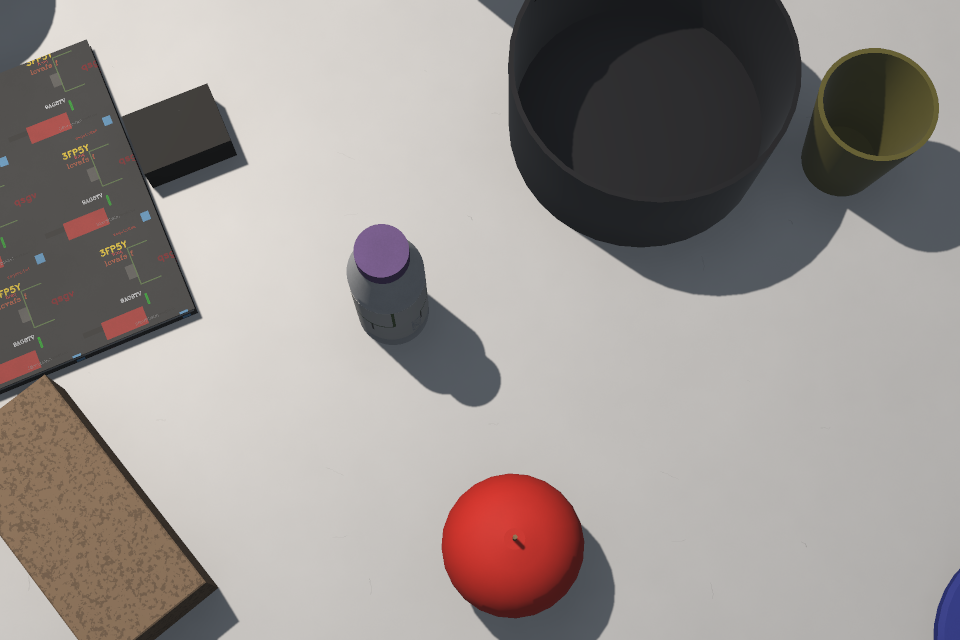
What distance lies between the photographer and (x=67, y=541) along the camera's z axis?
2.717 feet

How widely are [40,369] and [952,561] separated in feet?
1.836

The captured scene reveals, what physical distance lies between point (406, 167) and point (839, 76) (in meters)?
0.272

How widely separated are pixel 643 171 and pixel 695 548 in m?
0.238

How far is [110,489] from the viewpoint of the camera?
83.6 centimetres

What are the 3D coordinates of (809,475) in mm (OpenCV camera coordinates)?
(199, 94, 885)

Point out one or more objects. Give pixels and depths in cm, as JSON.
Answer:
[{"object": "bottle", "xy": [388, 285], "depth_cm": 79.9}, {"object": "pot", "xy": [648, 110], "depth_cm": 93.8}]

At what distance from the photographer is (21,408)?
847mm

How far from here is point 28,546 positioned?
82.7 centimetres

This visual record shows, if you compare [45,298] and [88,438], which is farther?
[45,298]

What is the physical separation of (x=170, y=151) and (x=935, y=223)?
481 millimetres

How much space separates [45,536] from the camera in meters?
0.829

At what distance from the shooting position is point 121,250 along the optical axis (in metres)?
0.905

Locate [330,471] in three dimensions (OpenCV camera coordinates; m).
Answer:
(-0.090, 0.091, 0.884)

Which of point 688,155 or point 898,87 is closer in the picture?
point 898,87

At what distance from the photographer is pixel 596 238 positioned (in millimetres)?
917

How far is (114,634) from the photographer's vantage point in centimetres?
81.6

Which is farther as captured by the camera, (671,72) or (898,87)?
(671,72)
